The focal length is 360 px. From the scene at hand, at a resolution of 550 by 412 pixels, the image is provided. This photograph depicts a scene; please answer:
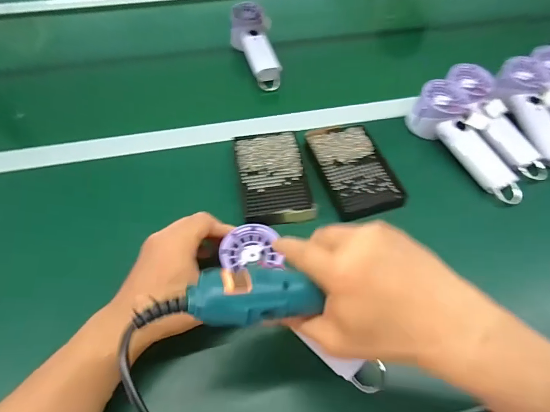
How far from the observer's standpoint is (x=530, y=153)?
0.502 meters

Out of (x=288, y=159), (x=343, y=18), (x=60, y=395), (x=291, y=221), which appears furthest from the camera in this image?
(x=343, y=18)

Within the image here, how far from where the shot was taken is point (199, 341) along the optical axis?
38.4 centimetres

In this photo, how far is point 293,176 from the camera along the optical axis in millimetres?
477

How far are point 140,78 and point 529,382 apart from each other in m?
1.159

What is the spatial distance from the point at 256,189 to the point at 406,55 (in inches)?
49.78

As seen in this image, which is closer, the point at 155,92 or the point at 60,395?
the point at 60,395

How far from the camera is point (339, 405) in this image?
1.349 feet

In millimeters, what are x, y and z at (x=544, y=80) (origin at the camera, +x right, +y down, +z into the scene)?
(411, -192, 547)

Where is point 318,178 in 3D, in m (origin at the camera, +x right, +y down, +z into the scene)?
(0.057, -0.036, 0.473)

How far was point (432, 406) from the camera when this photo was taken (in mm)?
390

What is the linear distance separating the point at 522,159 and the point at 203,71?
0.946 meters

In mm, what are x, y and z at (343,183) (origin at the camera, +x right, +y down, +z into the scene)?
(90, -30, 473)

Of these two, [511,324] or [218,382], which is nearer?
[511,324]

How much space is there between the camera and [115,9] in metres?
0.974

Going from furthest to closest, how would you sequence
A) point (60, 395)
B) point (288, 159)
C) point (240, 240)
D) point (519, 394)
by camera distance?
point (288, 159) > point (240, 240) > point (60, 395) > point (519, 394)

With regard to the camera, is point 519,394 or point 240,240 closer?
point 519,394

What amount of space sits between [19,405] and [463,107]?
0.586 meters

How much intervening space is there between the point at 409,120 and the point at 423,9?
1.044 metres

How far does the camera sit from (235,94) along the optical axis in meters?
1.219

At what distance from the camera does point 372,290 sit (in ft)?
0.730

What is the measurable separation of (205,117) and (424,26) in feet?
2.958

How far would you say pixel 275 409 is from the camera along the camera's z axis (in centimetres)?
40.6
